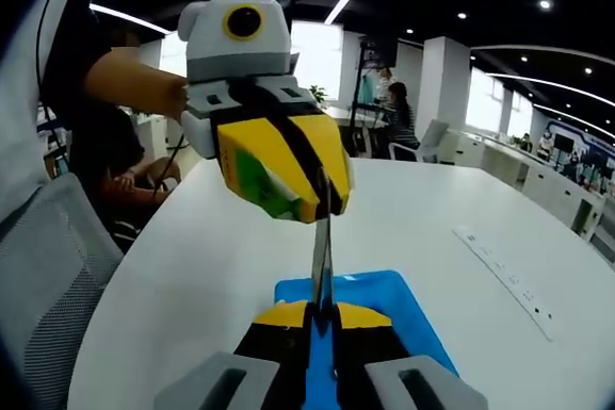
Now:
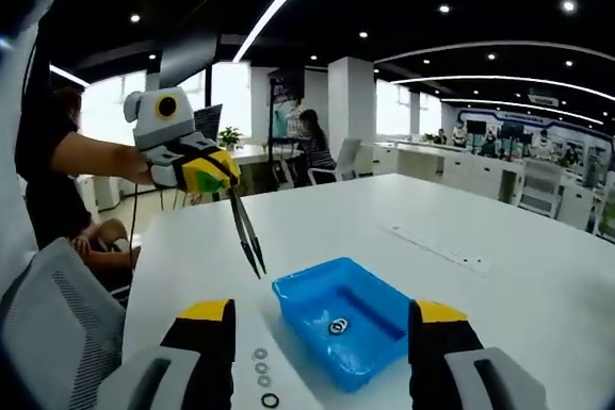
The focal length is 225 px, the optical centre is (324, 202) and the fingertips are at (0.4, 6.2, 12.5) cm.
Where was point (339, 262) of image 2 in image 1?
[386, 275]
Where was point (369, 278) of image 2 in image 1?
[419, 316]
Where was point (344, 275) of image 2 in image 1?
[387, 295]
